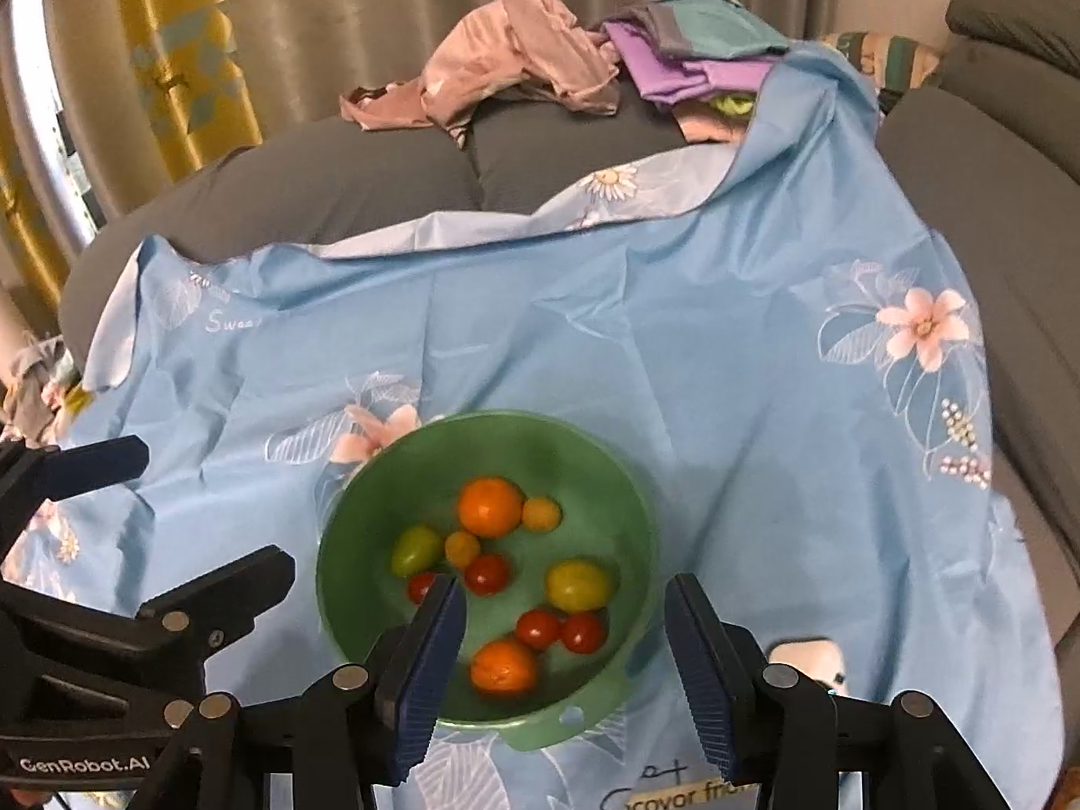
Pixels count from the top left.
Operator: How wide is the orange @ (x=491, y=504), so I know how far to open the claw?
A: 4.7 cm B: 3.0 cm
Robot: A: 4.7 cm
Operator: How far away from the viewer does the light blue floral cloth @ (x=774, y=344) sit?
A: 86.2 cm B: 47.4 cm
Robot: B: 47.4 cm
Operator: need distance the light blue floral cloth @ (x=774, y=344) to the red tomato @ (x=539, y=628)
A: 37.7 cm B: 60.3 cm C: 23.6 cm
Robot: A: 37.7 cm
